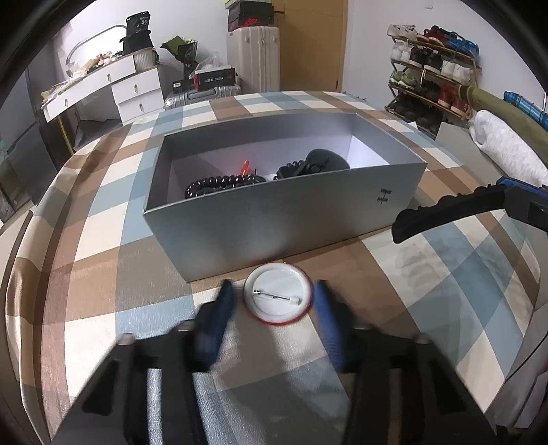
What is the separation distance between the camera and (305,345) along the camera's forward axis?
4.20 inches

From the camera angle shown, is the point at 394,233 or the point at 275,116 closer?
the point at 394,233

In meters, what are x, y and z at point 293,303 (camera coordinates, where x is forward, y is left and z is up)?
(0.121, -0.011, -0.041)

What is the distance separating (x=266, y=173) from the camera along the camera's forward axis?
7.90 inches

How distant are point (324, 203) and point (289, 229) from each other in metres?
0.025

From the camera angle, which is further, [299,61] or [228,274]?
[299,61]

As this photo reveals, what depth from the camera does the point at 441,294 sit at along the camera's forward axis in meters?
0.121

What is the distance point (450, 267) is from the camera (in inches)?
5.33

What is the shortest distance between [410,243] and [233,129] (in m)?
0.178

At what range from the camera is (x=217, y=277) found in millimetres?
135

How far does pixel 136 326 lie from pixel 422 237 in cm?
23.8

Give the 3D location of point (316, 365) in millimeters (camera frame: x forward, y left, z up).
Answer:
(99, -23, -73)

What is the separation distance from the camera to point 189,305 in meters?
0.121

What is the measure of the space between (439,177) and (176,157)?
0.331 meters

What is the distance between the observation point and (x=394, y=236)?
3.44 inches

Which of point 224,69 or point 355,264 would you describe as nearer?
point 355,264

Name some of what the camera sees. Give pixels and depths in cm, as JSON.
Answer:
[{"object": "grey box", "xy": [274, 218], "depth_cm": 11.2}, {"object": "clip", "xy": [445, 212], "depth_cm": 8.0}]

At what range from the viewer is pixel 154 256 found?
0.143 meters
